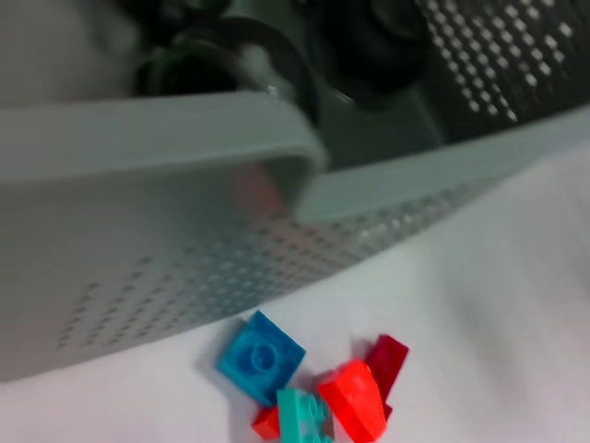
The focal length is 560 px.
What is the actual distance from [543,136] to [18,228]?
146 mm

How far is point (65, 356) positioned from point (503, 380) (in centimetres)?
24.7

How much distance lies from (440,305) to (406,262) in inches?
1.25

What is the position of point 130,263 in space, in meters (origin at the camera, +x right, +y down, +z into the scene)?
(-0.034, 0.008, 0.119)

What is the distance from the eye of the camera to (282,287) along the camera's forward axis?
24.3 cm

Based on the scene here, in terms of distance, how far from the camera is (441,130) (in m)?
0.388

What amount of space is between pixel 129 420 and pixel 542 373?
0.815ft

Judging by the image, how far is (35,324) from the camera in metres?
0.137

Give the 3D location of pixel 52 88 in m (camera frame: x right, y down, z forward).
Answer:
(-0.114, -0.066, 0.272)

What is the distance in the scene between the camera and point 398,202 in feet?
0.424

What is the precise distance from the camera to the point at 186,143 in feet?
0.218

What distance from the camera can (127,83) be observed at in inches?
11.54

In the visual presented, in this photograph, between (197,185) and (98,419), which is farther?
(98,419)

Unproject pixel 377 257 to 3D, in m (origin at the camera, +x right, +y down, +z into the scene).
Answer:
(0.051, 0.019, 0.325)

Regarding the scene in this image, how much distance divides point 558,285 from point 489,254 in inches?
2.34

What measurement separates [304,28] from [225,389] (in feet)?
0.792

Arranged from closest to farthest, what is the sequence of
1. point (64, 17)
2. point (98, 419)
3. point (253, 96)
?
point (253, 96) < point (98, 419) < point (64, 17)

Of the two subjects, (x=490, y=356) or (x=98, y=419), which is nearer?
(x=98, y=419)

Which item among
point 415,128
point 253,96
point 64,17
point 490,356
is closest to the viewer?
point 253,96

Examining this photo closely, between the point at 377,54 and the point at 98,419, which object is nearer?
the point at 98,419

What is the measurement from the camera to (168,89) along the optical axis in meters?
0.273

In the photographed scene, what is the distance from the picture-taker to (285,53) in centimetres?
24.8

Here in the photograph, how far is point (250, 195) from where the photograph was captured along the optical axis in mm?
106
